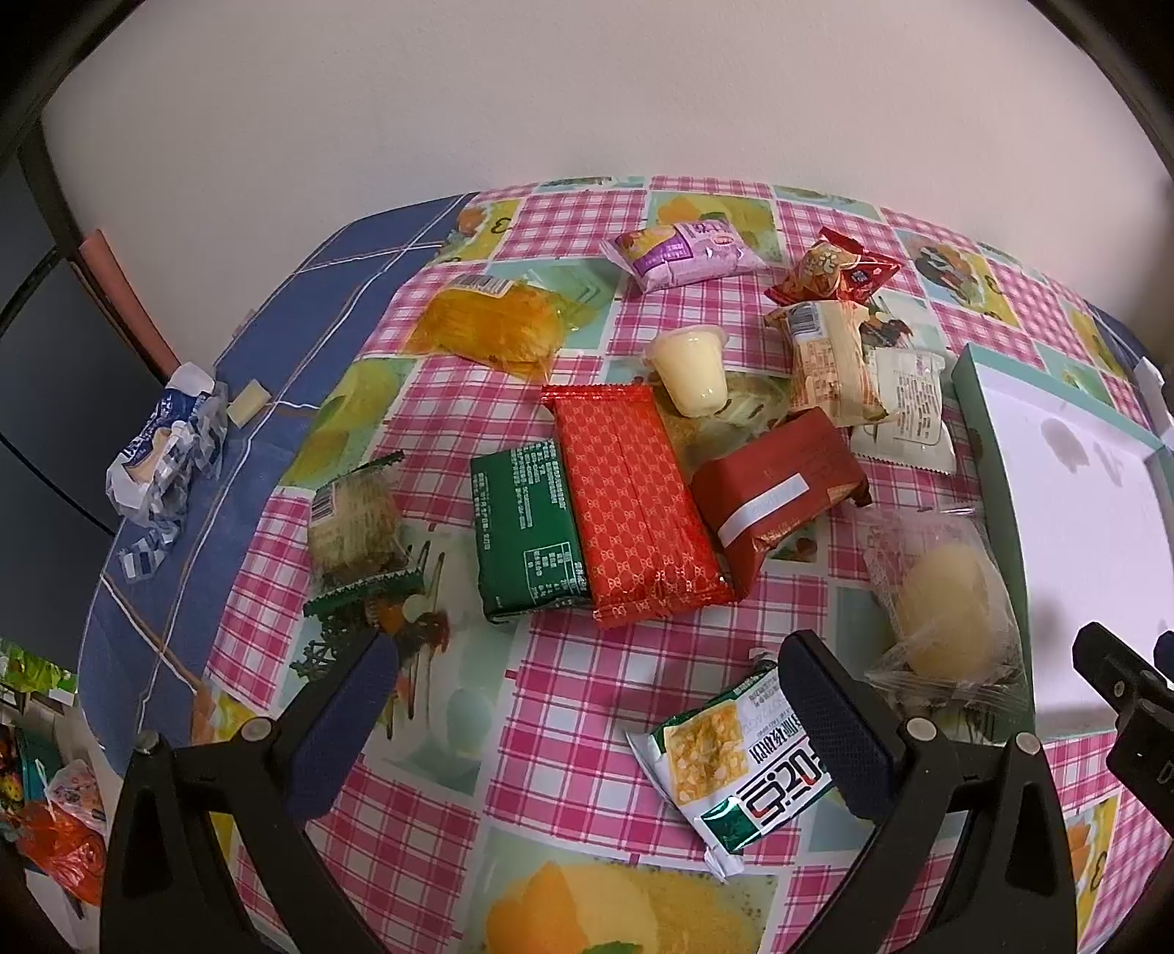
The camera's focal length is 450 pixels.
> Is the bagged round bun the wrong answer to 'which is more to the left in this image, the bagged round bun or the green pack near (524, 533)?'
yes
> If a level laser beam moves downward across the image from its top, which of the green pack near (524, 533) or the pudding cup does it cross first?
the pudding cup
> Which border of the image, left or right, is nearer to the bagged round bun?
right
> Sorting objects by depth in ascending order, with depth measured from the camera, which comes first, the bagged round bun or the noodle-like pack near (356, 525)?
the bagged round bun
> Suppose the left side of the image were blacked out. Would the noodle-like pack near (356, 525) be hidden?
yes
